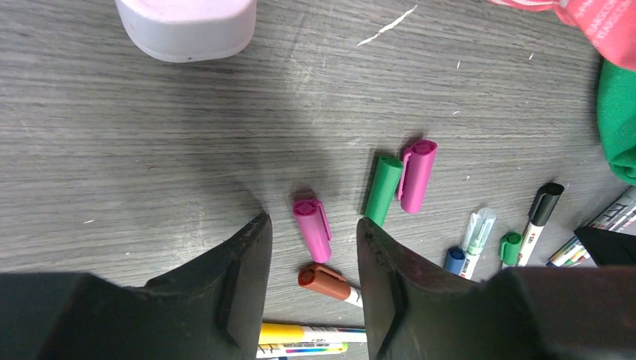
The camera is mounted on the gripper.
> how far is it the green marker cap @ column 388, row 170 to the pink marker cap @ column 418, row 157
0.016 meters
